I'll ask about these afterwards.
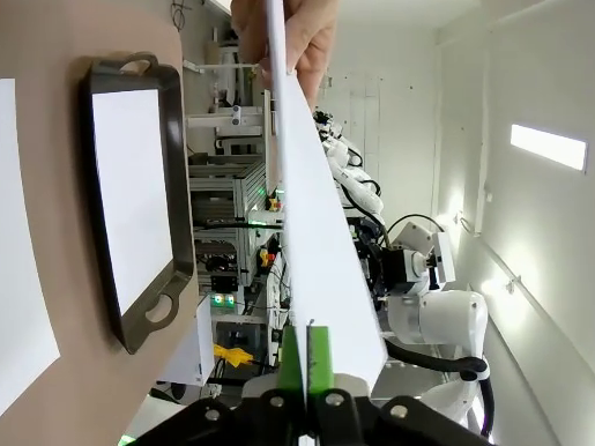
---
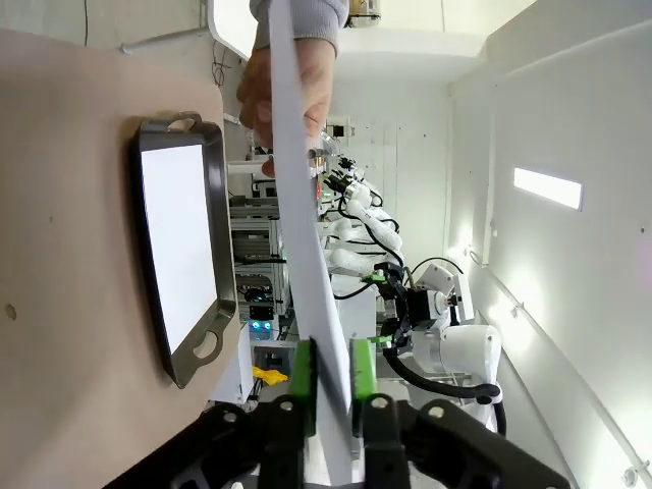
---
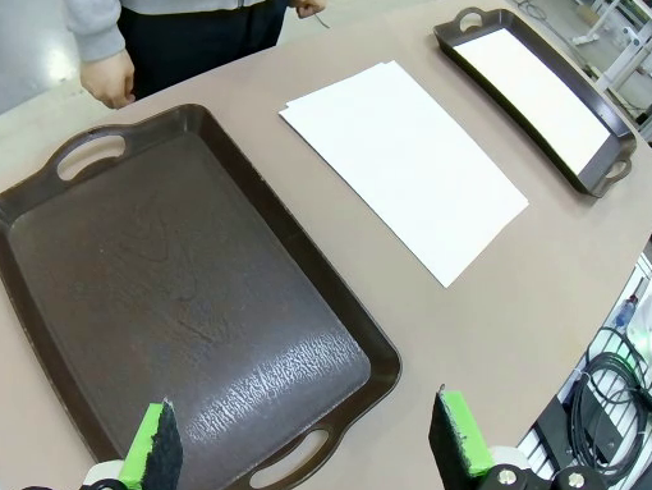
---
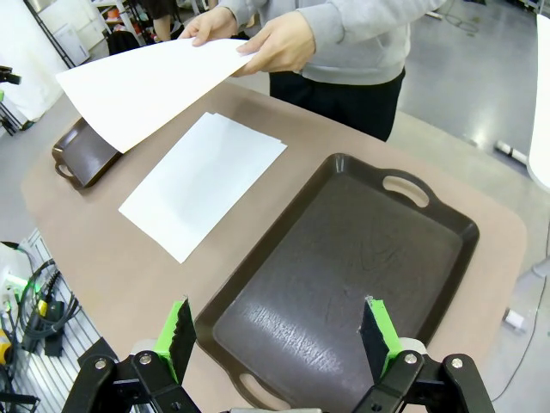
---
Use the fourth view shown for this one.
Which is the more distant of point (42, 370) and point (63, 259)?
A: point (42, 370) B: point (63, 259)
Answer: A
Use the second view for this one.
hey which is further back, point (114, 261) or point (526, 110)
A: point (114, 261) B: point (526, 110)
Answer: B
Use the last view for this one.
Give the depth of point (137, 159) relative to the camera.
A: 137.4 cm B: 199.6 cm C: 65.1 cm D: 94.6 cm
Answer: C
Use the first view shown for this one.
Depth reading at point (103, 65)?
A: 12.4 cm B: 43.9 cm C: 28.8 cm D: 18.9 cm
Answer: B
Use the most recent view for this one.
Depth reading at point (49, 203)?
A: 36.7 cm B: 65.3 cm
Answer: B
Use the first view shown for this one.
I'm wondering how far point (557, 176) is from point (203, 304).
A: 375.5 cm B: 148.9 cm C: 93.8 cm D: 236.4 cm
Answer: D
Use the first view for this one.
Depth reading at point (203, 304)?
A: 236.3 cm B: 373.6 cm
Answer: A
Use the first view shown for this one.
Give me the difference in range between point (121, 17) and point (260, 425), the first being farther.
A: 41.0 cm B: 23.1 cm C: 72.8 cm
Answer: A
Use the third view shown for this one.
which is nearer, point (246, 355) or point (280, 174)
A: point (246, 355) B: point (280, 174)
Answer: A
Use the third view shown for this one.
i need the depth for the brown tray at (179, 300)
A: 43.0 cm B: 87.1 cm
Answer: A
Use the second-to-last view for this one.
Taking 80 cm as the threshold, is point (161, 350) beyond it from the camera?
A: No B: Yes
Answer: A
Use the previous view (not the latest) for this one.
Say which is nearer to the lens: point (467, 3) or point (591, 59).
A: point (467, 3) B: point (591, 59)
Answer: A
